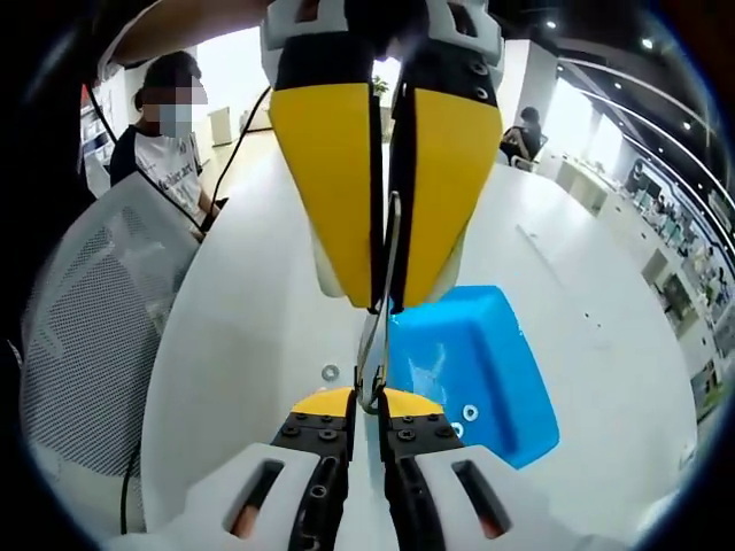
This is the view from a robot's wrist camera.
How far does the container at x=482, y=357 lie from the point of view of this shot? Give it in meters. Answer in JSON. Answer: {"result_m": 0.220}
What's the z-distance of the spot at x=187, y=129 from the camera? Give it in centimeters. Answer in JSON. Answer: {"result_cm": 54.4}
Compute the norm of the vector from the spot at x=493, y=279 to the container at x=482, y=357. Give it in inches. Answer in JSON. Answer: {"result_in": 5.1}
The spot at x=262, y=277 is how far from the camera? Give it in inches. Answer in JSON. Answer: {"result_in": 10.7}
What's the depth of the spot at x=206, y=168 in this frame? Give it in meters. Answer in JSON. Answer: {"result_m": 2.347}
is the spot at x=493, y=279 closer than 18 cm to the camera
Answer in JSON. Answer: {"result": false}
